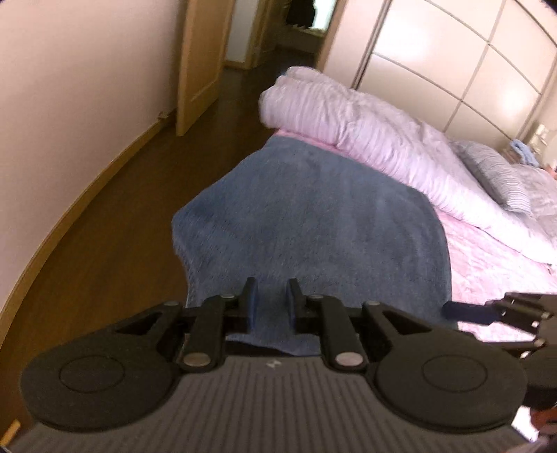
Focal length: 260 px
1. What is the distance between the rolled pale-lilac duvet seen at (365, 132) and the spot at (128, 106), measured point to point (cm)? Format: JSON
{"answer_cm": 111.1}
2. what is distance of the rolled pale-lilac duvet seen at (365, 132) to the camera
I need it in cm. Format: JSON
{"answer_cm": 67.1}
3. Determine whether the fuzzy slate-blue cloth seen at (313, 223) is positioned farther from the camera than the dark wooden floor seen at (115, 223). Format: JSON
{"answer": false}
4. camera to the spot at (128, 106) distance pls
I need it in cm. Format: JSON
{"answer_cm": 105.6}
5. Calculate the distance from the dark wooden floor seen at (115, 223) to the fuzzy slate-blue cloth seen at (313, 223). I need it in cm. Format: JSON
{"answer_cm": 106.6}
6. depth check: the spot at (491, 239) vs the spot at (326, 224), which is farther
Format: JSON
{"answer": "spot at (491, 239)"}
